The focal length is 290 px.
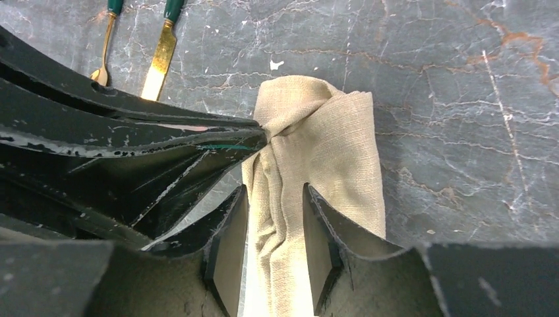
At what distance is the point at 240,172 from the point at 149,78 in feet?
0.433

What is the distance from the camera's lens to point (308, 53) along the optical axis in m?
0.190

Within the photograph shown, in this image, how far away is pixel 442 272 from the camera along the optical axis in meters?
0.032

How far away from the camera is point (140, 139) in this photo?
105 millimetres

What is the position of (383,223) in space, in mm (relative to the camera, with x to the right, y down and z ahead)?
(58, 35, 156)

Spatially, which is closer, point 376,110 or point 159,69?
point 376,110

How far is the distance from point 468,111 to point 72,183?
0.590 feet

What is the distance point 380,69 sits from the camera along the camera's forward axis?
169mm

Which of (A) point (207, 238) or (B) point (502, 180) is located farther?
(B) point (502, 180)

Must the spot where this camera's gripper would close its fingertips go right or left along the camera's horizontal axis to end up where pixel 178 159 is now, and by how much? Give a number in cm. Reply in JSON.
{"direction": "left", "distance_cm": 4.3}

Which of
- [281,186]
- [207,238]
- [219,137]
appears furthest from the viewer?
[281,186]

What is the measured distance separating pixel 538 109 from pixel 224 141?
0.495ft

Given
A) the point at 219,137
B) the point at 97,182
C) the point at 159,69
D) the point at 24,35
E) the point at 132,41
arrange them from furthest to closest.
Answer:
the point at 24,35, the point at 132,41, the point at 159,69, the point at 219,137, the point at 97,182

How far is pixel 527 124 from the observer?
13.6 centimetres

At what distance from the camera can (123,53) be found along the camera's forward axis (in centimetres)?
28.3

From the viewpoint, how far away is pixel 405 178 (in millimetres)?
160

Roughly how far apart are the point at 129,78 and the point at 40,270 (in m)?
0.287

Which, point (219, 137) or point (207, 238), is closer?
point (207, 238)

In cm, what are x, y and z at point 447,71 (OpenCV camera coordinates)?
(9.1, -4.7, 15.2)

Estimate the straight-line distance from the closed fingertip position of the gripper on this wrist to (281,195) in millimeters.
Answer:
14

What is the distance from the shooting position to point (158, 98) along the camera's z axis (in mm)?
256

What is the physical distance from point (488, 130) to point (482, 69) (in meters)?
0.032

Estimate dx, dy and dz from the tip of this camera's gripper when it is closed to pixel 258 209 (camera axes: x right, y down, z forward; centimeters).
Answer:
(-1.0, 1.2, 1.8)

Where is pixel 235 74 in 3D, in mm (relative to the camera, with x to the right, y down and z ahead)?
(-32, -64, 218)

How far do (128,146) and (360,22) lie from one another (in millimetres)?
151

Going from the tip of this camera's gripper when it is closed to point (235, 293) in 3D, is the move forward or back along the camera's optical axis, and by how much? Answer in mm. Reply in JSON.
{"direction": "back", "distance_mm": 52}

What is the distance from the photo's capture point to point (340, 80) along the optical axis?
18.0 cm
